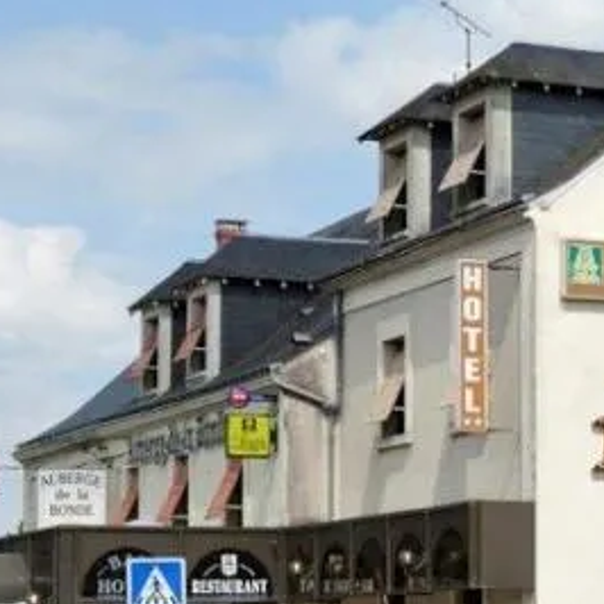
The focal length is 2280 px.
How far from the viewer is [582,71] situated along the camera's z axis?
31677mm

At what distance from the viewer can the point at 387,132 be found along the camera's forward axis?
1370 inches

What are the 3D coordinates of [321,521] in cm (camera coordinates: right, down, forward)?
(30, 343, 3571)

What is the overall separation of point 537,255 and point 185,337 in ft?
52.0

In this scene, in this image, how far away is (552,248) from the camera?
2948cm

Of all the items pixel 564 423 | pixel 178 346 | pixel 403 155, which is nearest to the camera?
pixel 564 423

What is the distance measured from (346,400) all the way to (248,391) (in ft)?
10.0

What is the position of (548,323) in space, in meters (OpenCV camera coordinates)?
(3.17, 0.28, 29.23)

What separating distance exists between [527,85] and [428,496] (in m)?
5.95

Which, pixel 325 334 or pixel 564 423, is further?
pixel 325 334

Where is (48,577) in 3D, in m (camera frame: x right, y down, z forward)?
(-3.93, 4.28, 35.61)

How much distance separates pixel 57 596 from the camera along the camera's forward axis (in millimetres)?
35014

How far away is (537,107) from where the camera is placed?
3146 centimetres

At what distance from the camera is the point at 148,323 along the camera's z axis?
46.2m

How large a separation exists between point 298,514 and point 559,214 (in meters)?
8.81

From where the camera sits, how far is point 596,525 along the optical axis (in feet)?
96.1

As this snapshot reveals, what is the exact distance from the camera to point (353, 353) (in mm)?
35133

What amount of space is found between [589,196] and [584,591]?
5.13m

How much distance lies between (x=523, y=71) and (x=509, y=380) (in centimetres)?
446

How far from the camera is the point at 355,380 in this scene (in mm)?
34980

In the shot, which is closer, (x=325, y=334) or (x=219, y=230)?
(x=325, y=334)

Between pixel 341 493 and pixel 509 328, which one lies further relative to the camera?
pixel 341 493

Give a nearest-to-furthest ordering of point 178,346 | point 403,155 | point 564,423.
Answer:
point 564,423
point 403,155
point 178,346
